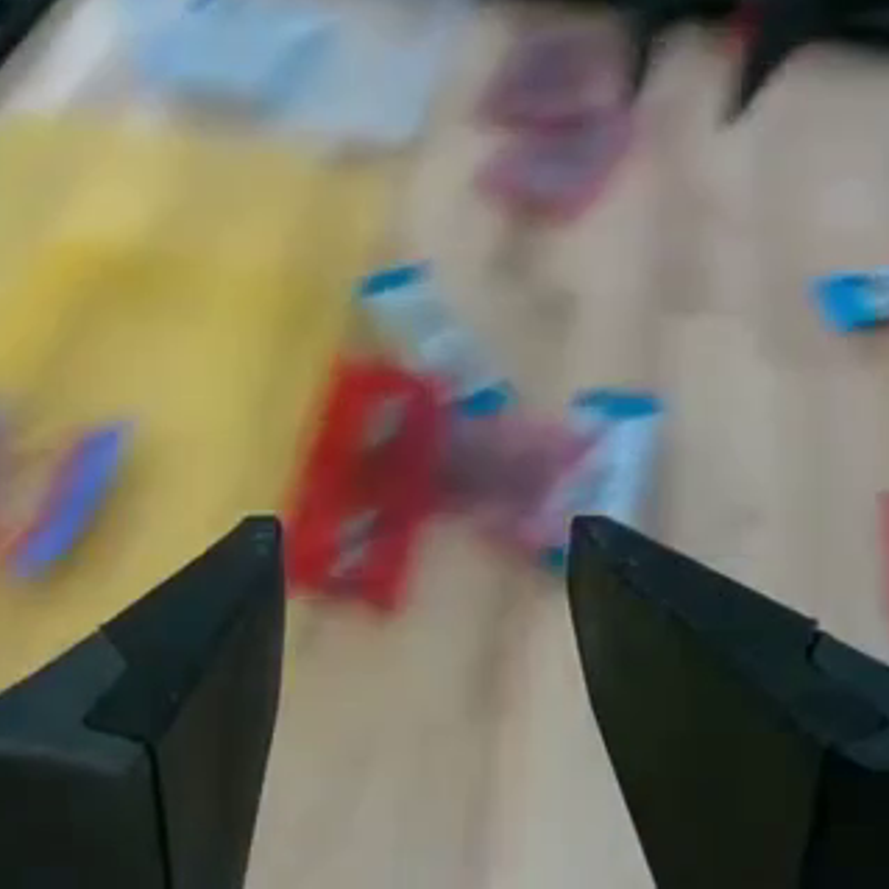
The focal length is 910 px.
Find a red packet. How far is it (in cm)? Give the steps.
Pixel: (369, 486)
Edges: (308, 466), (433, 504)
Size in the image = √((433 - 308)² + (504 - 466)²) = 131 px
Actual size ≈ 5.2 cm
Depth = focal length × actual size / size in the image = 910 × 5.2 / 131 = 36.1 cm
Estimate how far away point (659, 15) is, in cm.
29.8
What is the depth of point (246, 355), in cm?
41.4
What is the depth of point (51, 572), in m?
0.343
